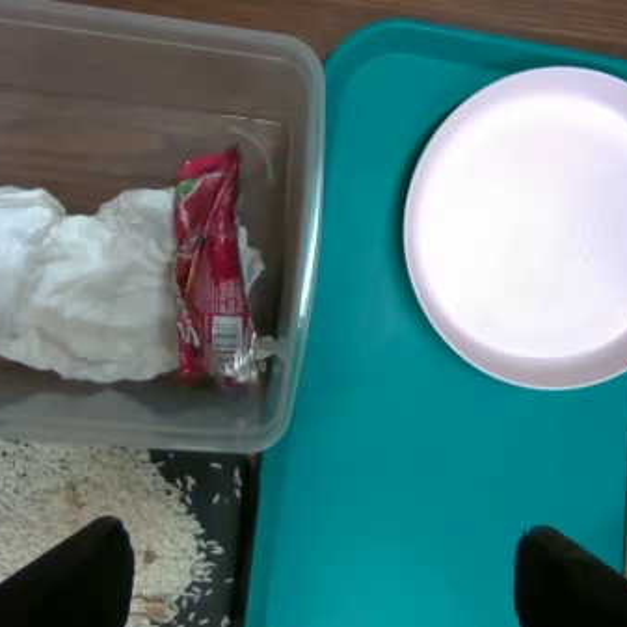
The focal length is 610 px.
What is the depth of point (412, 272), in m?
0.354
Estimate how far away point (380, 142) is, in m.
0.363
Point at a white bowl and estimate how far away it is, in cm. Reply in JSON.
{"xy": [559, 207], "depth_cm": 37.1}
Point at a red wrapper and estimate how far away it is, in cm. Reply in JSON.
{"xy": [216, 326], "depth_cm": 32.3}
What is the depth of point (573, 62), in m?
0.358
